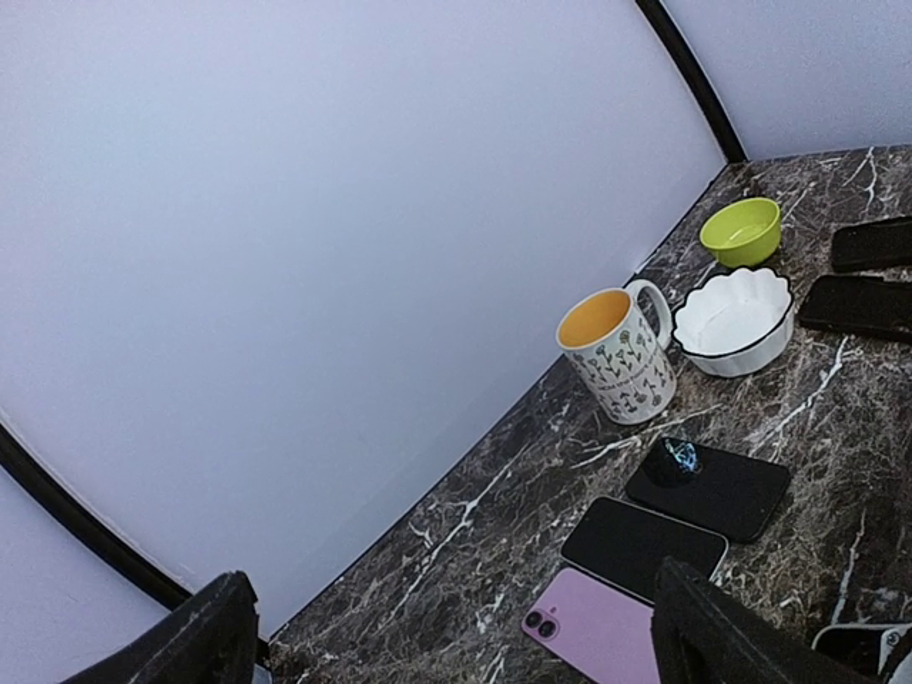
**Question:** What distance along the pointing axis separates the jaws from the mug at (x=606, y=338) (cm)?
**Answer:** around 32.5 centimeters

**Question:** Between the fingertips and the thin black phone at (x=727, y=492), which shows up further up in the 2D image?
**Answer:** the thin black phone at (x=727, y=492)

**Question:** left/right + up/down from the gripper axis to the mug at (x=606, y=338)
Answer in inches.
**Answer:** right: 5.5 inches, down: 3.2 inches

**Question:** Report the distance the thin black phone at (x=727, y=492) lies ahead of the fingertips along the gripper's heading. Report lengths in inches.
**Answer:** around 7.8 inches

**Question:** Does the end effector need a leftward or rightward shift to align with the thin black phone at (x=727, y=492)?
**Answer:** right

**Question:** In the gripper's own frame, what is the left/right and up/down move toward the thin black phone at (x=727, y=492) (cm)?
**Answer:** right: 22.4 centimeters, down: 15.9 centimeters

